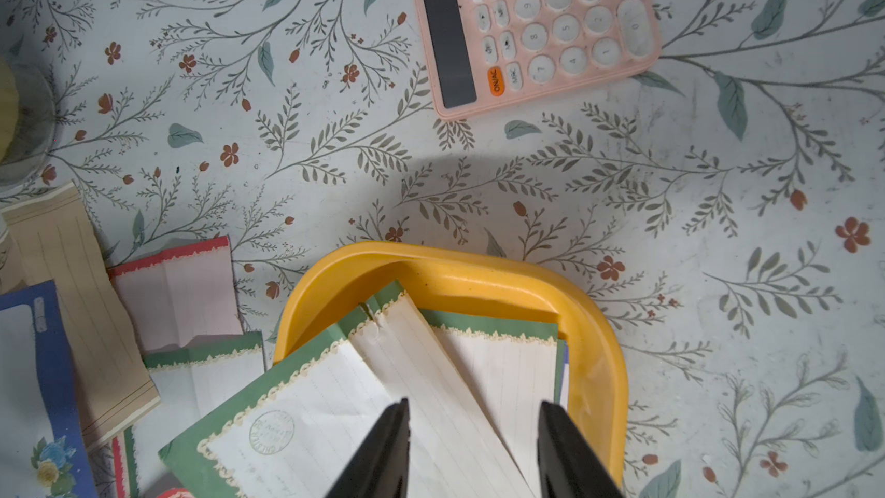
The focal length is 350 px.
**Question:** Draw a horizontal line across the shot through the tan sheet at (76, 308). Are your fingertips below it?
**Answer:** Yes.

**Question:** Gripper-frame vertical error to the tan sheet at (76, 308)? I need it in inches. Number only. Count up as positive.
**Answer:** -3.0

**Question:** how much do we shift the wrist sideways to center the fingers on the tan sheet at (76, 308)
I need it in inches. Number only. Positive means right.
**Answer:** -11.7

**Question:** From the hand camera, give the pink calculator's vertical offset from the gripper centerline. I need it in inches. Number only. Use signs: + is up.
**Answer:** 3.8

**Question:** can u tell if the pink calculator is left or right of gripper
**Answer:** right

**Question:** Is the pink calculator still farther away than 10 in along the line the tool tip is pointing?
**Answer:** No.

